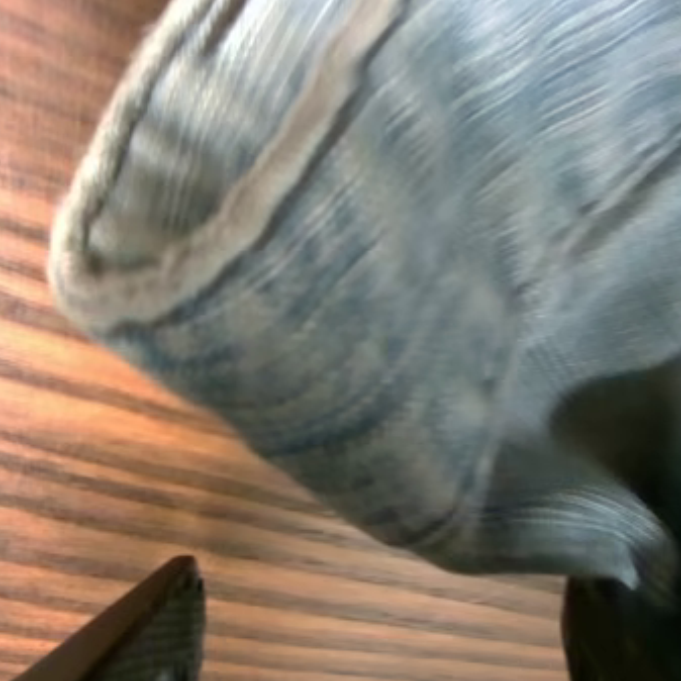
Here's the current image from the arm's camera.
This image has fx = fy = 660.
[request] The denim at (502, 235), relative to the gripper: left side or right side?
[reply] Right.
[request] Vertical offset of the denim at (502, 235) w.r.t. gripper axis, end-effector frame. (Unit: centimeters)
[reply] Up 5.1 centimeters.
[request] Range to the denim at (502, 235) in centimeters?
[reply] 7.8 centimeters.
